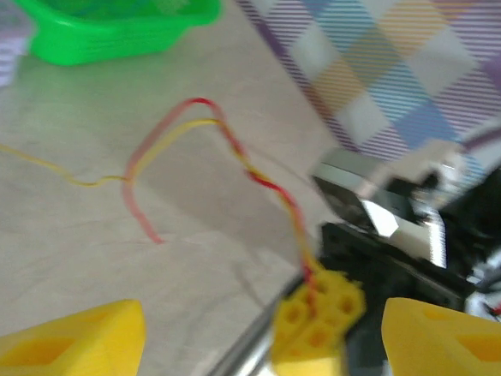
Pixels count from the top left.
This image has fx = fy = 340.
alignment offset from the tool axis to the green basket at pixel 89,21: 0.154 m to the left, 0.077 m up
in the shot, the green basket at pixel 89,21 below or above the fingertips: above
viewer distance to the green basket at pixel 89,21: 0.299 m
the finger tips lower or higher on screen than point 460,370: higher
